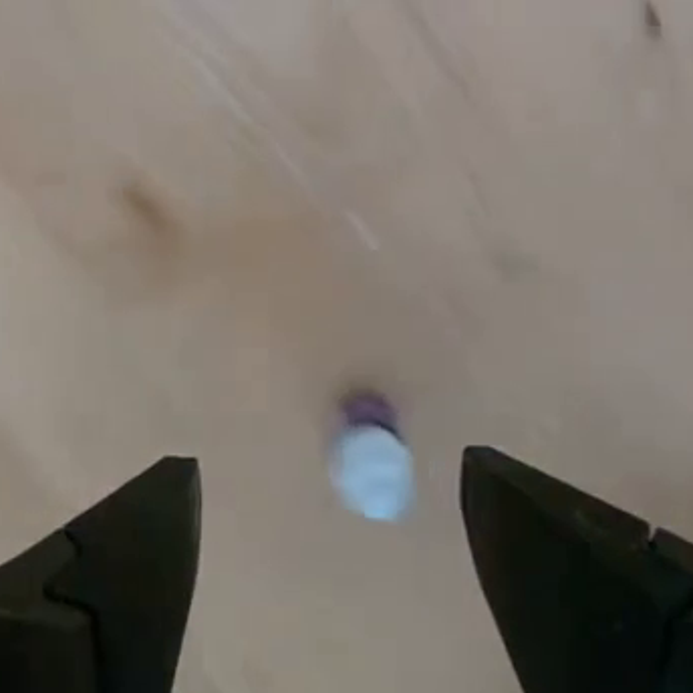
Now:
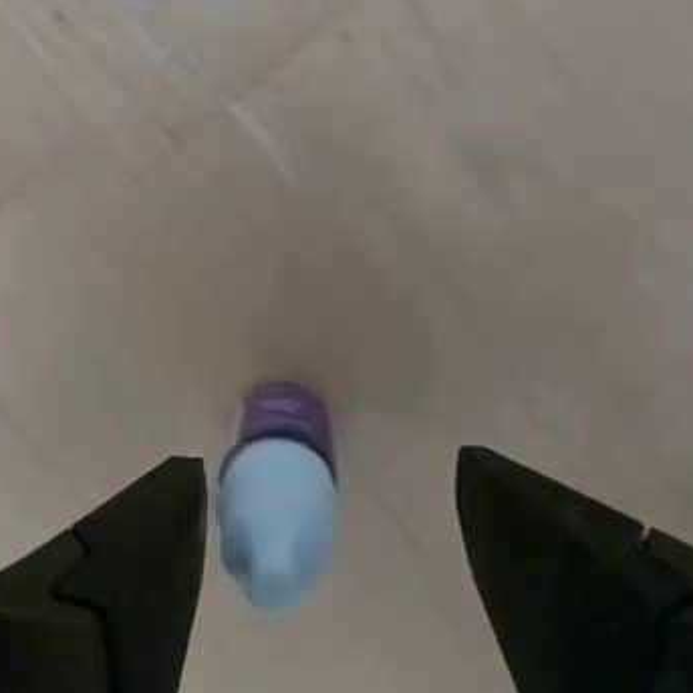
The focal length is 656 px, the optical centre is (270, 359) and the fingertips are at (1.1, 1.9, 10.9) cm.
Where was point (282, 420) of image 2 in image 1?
[370, 414]
